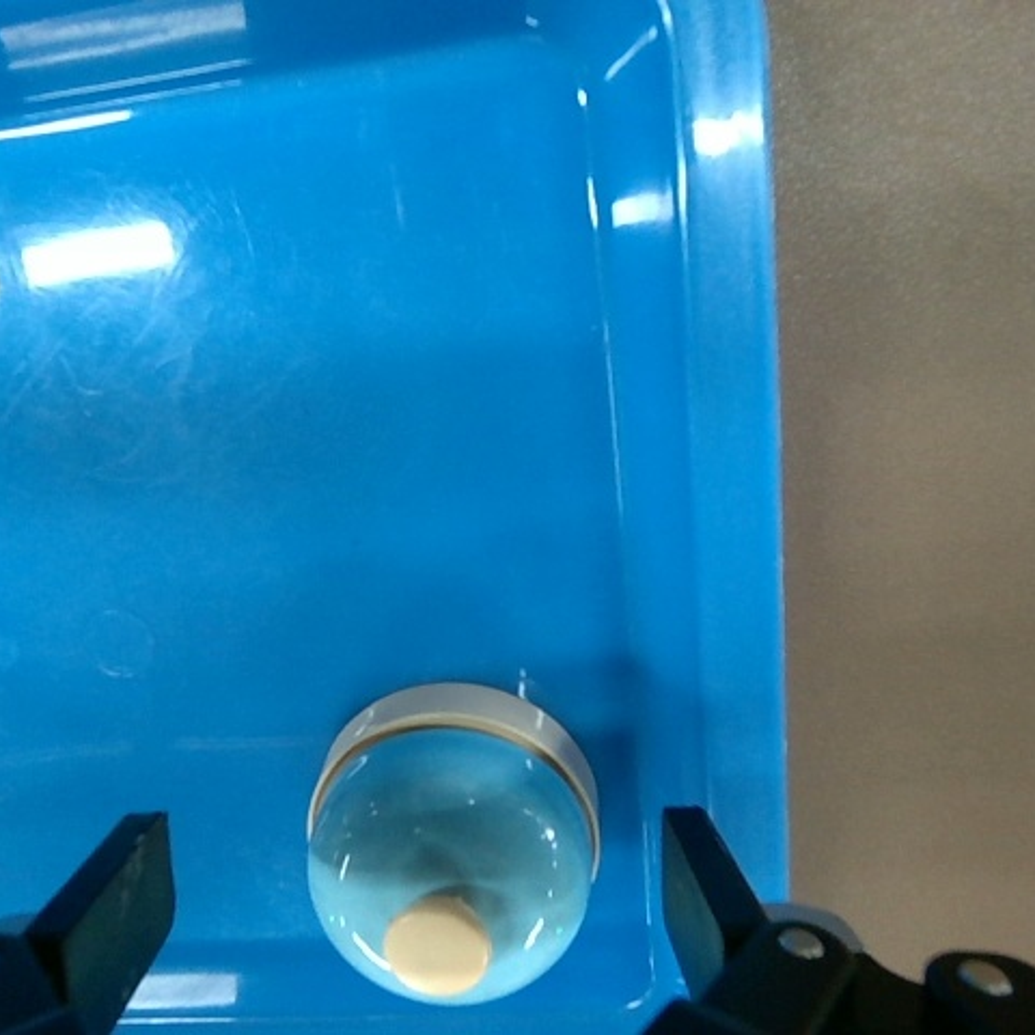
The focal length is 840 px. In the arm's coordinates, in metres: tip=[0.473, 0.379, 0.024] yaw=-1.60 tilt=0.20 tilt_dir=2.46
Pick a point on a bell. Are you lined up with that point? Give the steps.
Bell: at (456, 831)
Where the gripper would land: (415, 824)
Offset right in the image: about 0.009 m
Offset up in the image: about 0.003 m
Image right, in the arm's axes = (cos(yaw), sin(yaw)) = (cos(-1.60), sin(-1.60)) = (-0.029, -1.000)
Image up, in the arm's axes = (-sin(yaw), cos(yaw)) = (1.000, -0.029)
Move = offset right * image right + offset up * image up = 0.009 * (-0.029, -1.000) + 0.003 * (1.000, -0.029) = (0.003, -0.009) m
New position = tip + move = (0.473, 0.379) + (0.003, -0.009) = (0.476, 0.370) m
Distance to move = sqrt(0.003^2 + (-0.009)^2) = 0.009 m
Lined up (within 0.02 m)? 0.009 < 0.02, so yes
